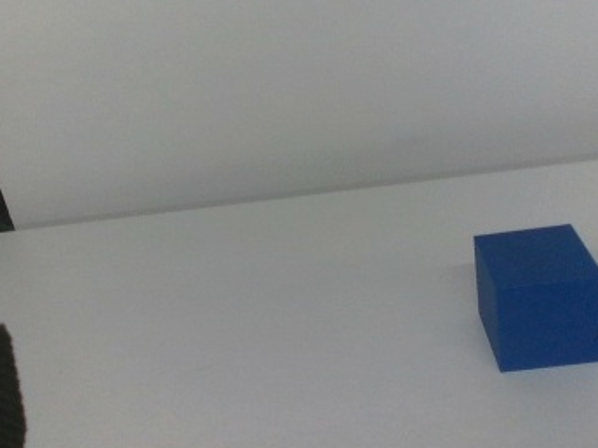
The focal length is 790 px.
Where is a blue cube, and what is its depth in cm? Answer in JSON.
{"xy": [539, 296], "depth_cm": 37.0}
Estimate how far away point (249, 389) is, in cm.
40.7
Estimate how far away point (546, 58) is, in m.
0.598
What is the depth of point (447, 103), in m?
0.615
